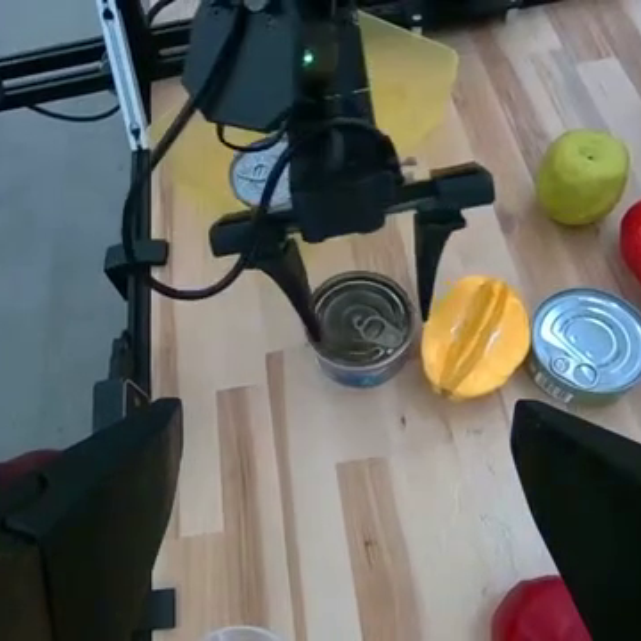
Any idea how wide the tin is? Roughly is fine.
3 inches
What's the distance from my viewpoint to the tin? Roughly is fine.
17 inches
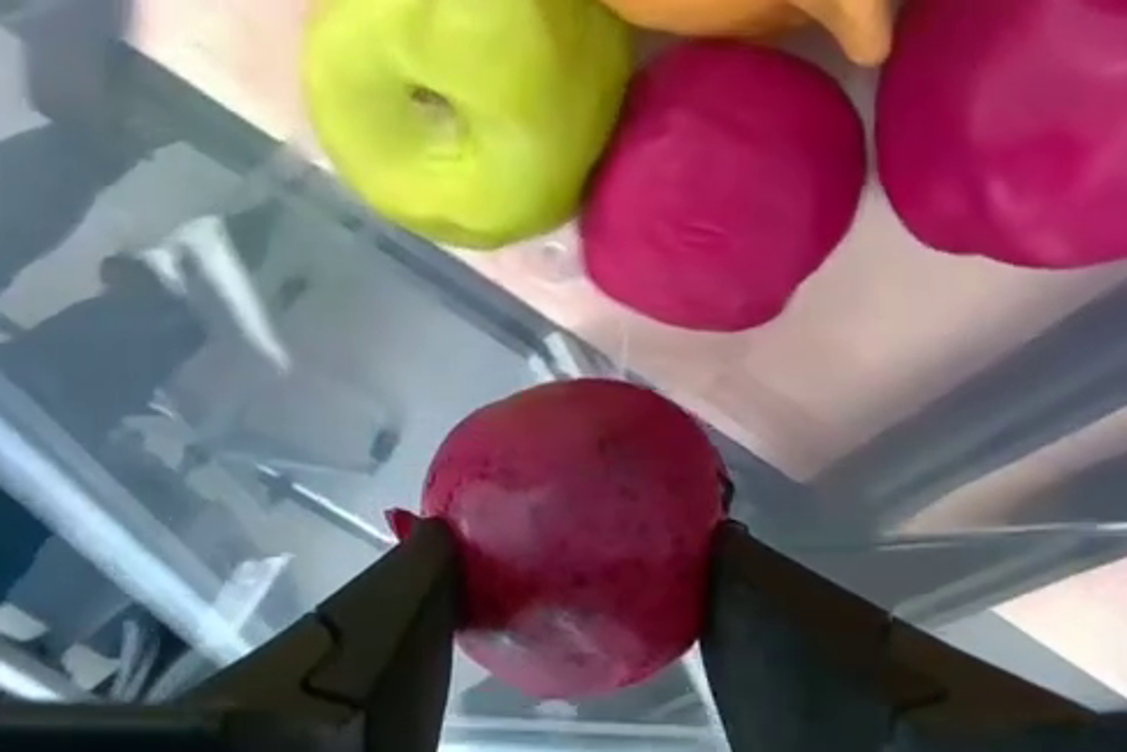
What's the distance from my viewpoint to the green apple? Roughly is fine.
6 inches
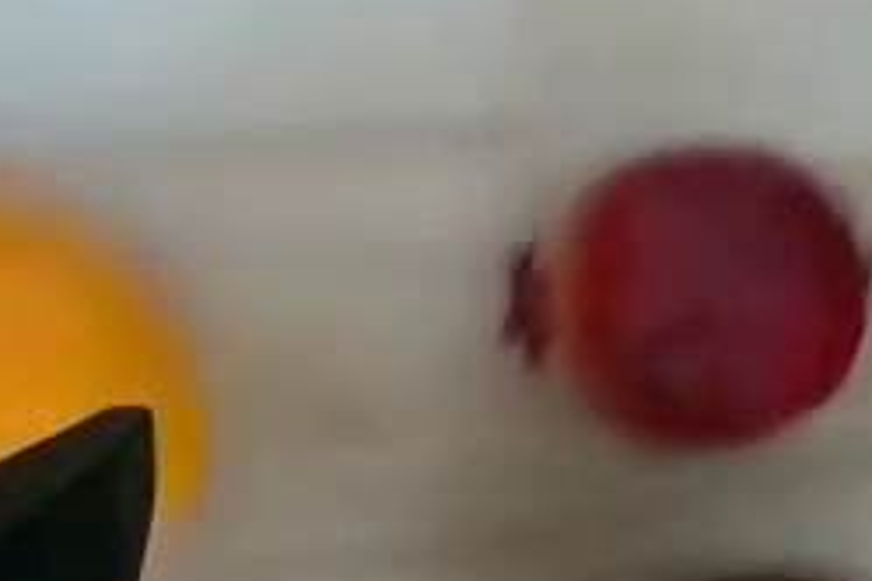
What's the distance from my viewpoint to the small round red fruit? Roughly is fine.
6 inches
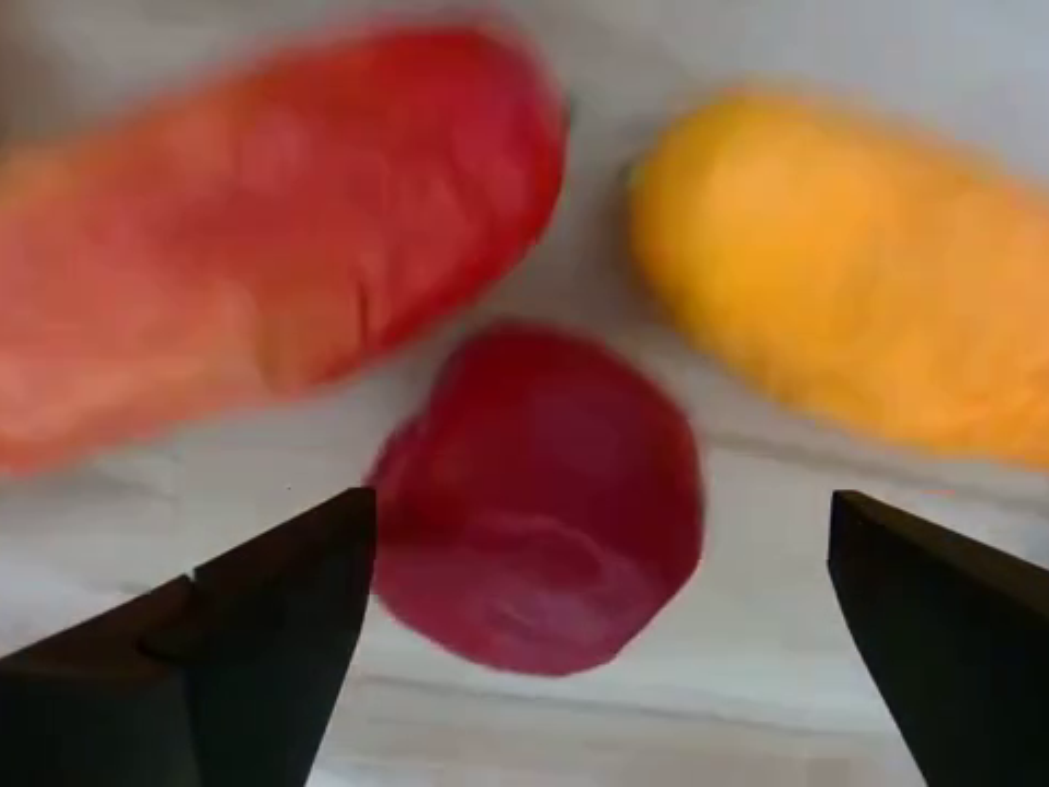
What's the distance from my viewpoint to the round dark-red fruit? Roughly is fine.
4 inches
